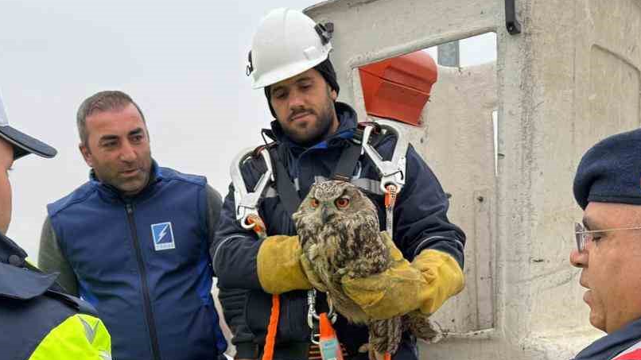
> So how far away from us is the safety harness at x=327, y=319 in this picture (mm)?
2421
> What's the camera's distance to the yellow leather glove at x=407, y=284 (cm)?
228.2
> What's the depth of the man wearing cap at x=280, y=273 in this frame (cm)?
237.7
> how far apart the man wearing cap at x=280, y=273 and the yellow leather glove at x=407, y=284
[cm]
29.3
